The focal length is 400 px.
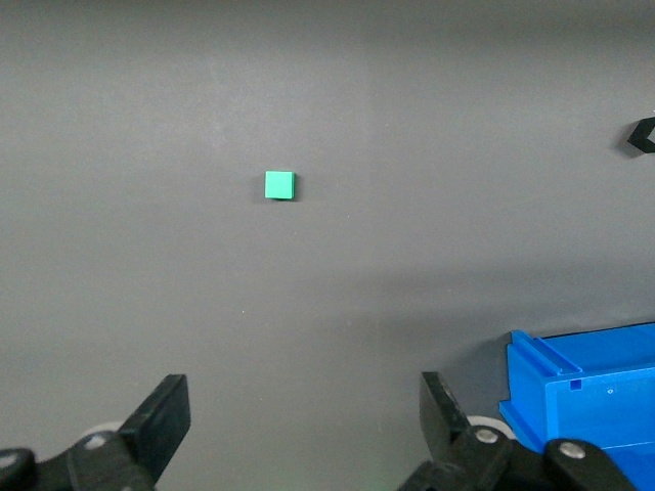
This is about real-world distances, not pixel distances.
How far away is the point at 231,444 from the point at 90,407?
23.1cm

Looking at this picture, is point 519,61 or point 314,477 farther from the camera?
point 314,477

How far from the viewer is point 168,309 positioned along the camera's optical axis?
59.4 centimetres

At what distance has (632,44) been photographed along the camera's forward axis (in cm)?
52.9

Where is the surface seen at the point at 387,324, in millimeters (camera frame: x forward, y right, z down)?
(600, 86, 113)

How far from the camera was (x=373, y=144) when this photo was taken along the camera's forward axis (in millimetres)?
552

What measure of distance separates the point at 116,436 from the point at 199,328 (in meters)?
0.513

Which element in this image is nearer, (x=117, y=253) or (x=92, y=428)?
(x=117, y=253)

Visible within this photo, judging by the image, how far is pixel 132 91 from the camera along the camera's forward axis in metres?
0.538

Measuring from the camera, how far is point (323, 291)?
59.0 centimetres

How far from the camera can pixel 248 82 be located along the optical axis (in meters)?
0.536

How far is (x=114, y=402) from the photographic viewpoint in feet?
2.040

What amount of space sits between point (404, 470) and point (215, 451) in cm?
31.0

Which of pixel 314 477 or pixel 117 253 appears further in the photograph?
pixel 314 477

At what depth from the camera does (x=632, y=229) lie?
22.62 inches

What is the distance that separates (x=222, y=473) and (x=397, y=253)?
45.9 cm

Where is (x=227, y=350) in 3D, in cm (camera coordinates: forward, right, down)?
(60.6, -15.8, 15.4)
